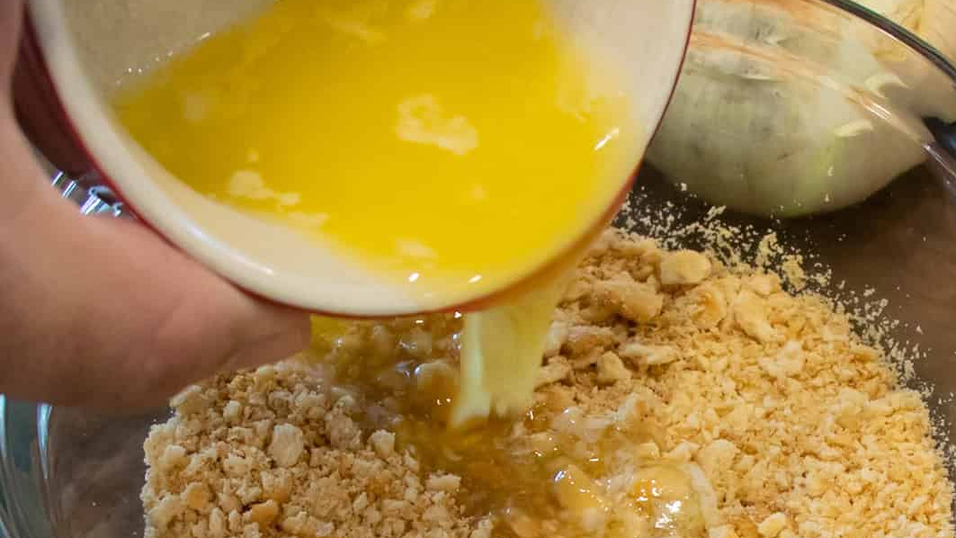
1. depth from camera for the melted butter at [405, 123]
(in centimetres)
Approx. 28.8 centimetres
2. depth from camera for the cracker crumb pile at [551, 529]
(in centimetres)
Approx. 33.0 centimetres
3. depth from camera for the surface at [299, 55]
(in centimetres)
Approx. 29.1 centimetres
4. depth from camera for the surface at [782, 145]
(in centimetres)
Approx. 37.0 centimetres
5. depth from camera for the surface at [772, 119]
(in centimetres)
Approx. 36.9 centimetres
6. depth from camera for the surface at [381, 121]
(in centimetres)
Approx. 28.8 centimetres
